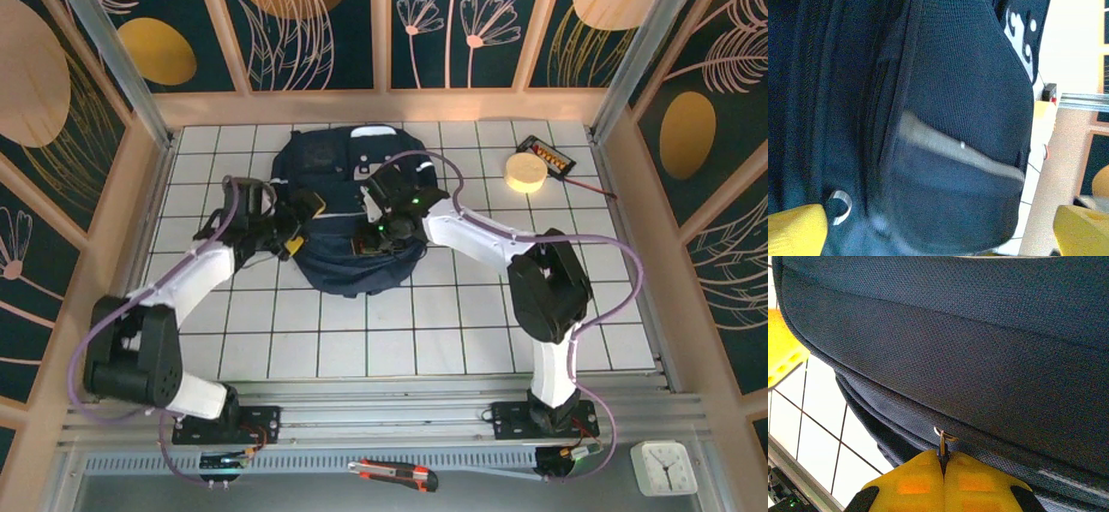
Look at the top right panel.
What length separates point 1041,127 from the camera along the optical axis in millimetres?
547

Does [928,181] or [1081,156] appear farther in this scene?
[1081,156]

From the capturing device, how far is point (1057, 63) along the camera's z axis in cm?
67.0

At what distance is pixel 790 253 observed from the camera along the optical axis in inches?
2.79

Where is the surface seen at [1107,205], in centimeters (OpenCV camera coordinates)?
(11.6, 5.3, 16.2)

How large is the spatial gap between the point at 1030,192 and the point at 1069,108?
33.9 cm

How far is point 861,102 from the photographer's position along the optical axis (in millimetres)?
111

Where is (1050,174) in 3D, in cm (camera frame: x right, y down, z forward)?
(36.9, 15.2, 77.5)

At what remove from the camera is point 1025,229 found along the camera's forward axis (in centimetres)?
75.4

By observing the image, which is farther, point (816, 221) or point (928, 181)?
point (928, 181)

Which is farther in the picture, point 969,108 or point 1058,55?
point 1058,55

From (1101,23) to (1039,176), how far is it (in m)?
0.480

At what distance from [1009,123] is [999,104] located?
0.031 metres

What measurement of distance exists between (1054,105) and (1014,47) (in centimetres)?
43.9

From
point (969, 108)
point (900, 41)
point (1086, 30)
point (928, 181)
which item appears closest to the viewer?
point (900, 41)

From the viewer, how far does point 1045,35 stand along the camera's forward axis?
557 mm

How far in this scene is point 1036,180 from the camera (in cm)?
71.1

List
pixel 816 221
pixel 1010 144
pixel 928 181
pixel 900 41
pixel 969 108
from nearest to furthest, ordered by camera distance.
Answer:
pixel 816 221, pixel 900 41, pixel 928 181, pixel 969 108, pixel 1010 144

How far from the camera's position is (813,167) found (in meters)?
0.100

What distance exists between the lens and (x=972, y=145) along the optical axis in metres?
0.170

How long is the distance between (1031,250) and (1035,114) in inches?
17.93

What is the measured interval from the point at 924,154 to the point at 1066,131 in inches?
31.52

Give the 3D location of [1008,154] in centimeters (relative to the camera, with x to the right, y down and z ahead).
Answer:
(6.6, 2.5, 22.0)
